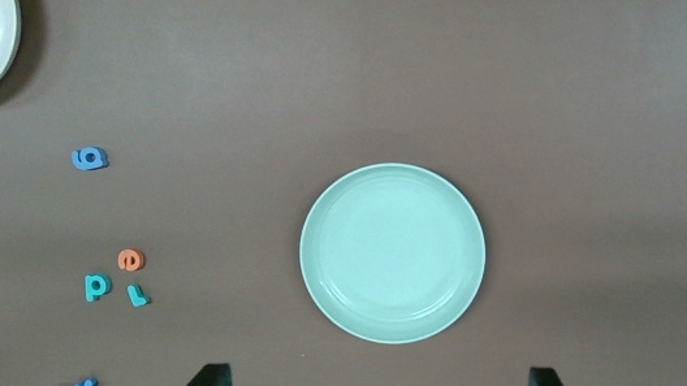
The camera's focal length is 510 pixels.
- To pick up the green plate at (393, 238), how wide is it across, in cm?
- Probably around 19.8 cm.
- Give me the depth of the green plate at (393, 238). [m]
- Somewhere near 0.556 m.
